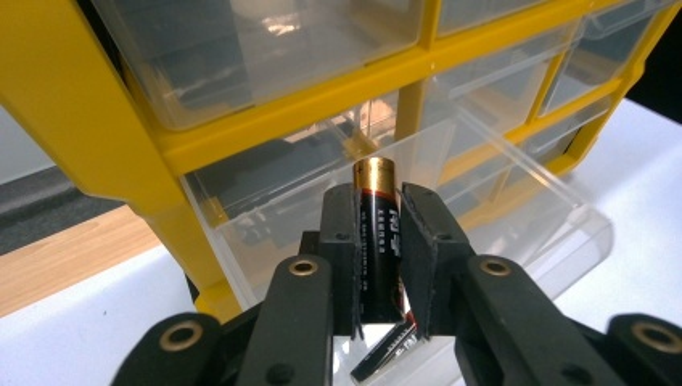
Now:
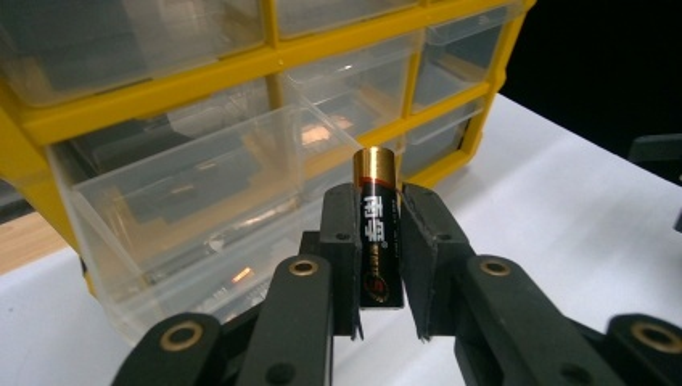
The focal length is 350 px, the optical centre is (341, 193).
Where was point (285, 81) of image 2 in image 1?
[430, 86]
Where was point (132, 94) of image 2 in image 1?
[277, 111]
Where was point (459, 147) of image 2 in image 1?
[565, 151]
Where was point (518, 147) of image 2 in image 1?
[631, 150]
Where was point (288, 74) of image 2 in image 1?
[436, 79]
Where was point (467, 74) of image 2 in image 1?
[602, 70]
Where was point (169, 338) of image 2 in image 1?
on the gripper
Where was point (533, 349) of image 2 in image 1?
on the gripper
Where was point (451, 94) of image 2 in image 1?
[579, 93]
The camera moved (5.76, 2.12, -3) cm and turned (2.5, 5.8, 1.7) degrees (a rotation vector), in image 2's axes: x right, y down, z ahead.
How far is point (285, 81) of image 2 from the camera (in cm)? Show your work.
In image 1: (430, 86)
Lens distortion: small
With the camera's turn undone = (430, 86) rotated by (-2.5, -5.8, -1.7) degrees = (389, 102)
Disparity in x = 389 - 285 = 104 px
Pixels from centre = 389 - 341 = 48 px
Depth = (focal length * move right - pixels from centre * move ahead) / disparity = (350 * 5.76 - 48 * (-3)) / 104 = (2016 - (-144)) / 104 = 2160 / 104 = 20.8 cm
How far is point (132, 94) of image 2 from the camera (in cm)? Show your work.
In image 1: (277, 111)
Lens distortion: small
With the camera's turn undone = (277, 111) rotated by (-2.5, -5.8, -1.7) degrees = (238, 128)
Disparity in x = 238 - 132 = 106 px
Pixels from centre = 238 - 341 = -103 px
Depth = (focal length * move right - pixels from centre * move ahead) / disparity = (350 * 5.76 - (-103) * (-3)) / 106 = (2016 - 309) / 106 = 1707 / 106 = 16.1 cm
